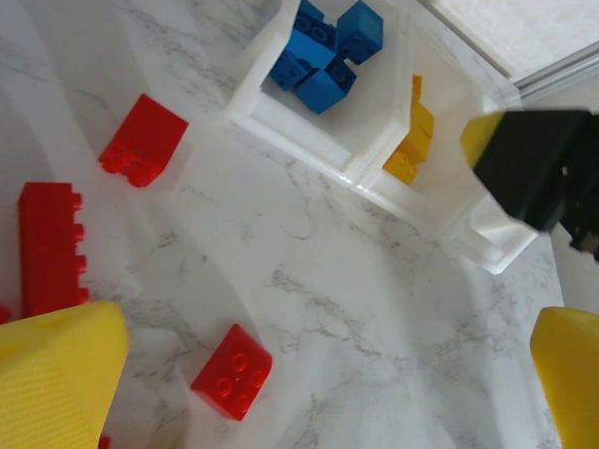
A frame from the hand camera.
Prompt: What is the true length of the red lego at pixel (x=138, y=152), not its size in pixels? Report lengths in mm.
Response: 46

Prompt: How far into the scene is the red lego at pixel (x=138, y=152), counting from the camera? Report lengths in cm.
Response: 22.3

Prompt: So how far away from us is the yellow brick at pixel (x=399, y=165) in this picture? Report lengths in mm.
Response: 388

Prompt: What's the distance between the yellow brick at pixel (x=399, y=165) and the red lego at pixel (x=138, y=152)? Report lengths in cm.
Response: 24.0

